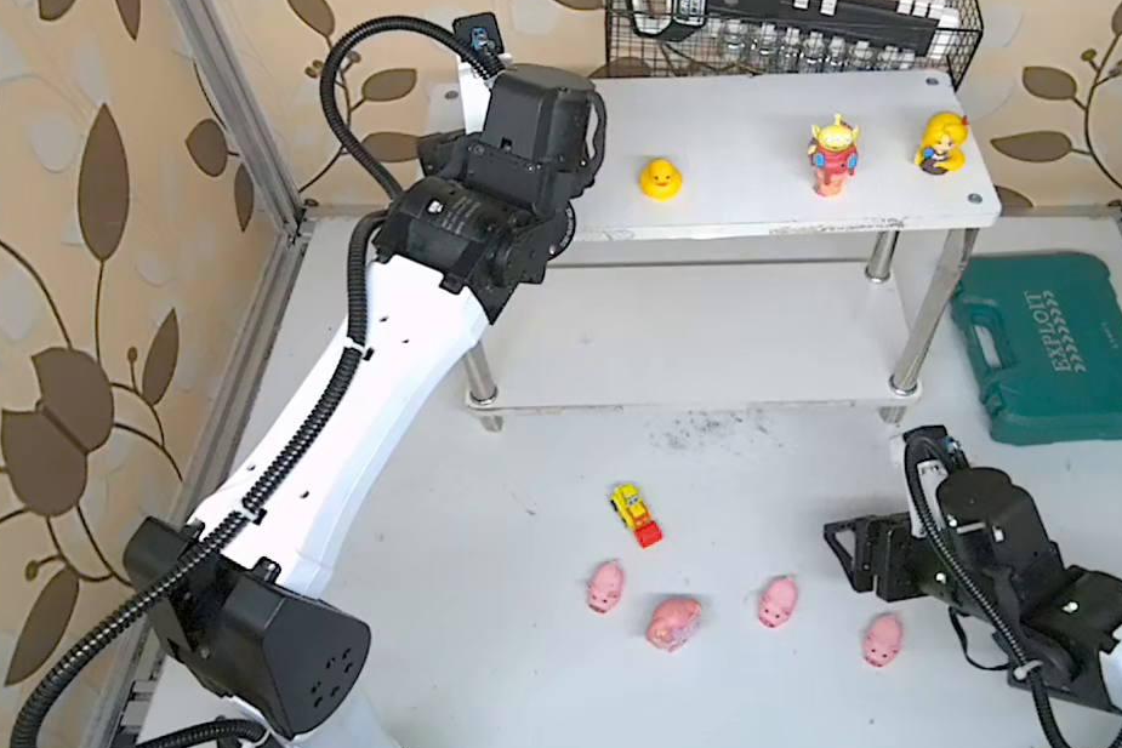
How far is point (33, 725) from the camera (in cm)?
38.7
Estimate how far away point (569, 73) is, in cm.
57.1
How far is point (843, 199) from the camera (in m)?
0.76
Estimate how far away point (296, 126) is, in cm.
115.6
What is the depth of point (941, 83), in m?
0.86
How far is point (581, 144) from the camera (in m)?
0.57
